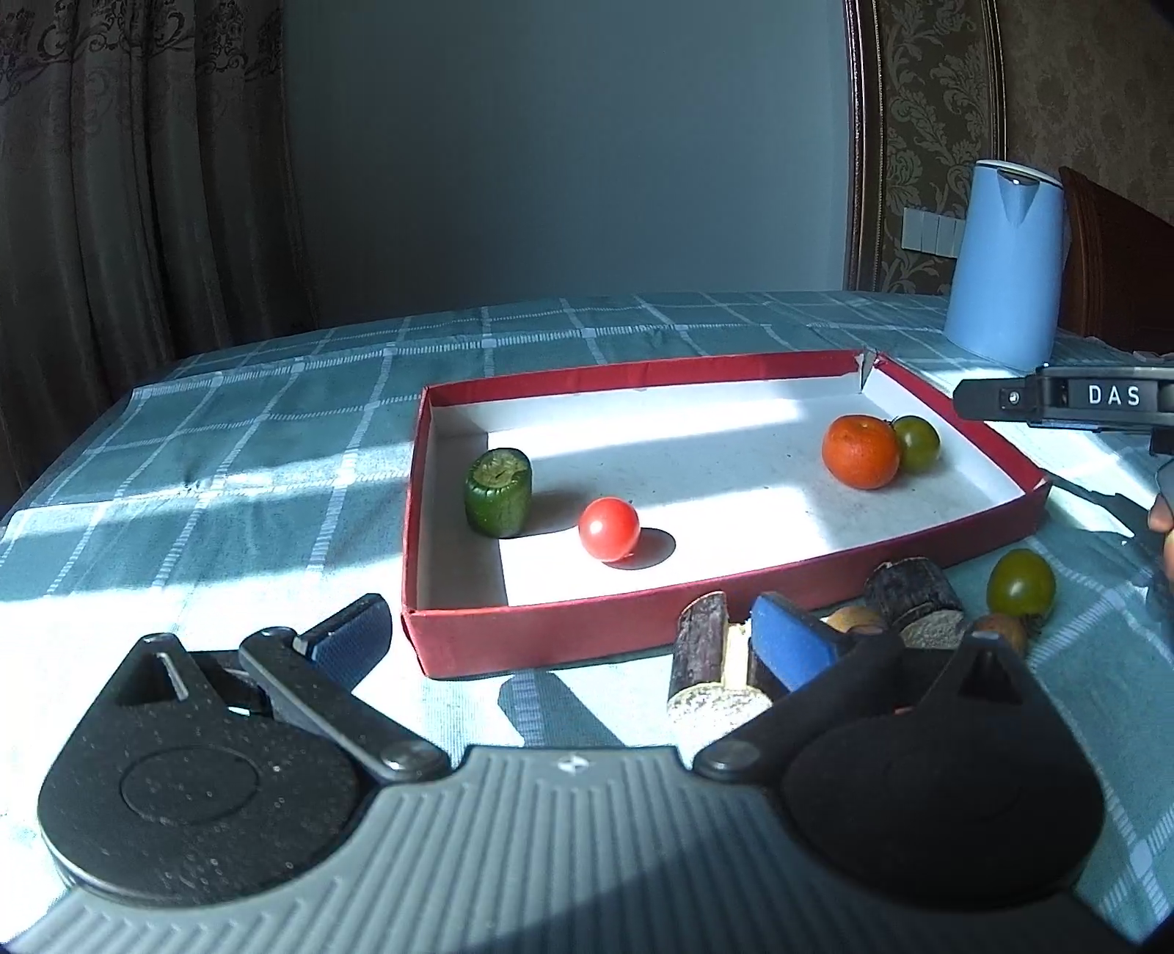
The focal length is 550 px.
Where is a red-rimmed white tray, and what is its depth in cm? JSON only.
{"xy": [711, 445], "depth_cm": 31.4}
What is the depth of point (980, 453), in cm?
26.6
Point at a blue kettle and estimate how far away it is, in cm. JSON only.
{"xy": [1004, 296], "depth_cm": 44.5}
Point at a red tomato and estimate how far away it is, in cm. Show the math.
Location: (609, 525)
Edges: (601, 498), (617, 560)
Size in pixels = sqrt((617 - 601)^2 + (560 - 498)^2) = 64 px
Real size ≈ 2.7 cm
Distance = focal length * real size / size in pixels = 550 * 2.7 / 64 = 23.2 cm
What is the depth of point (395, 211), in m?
1.104
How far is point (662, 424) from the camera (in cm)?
33.5
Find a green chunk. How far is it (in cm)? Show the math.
Location: (499, 485)
Edges: (498, 448), (498, 538)
Size in pixels = 538 - 448 = 90 px
Real size ≈ 4.2 cm
Distance = focal length * real size / size in pixels = 550 * 4.2 / 90 = 25.7 cm
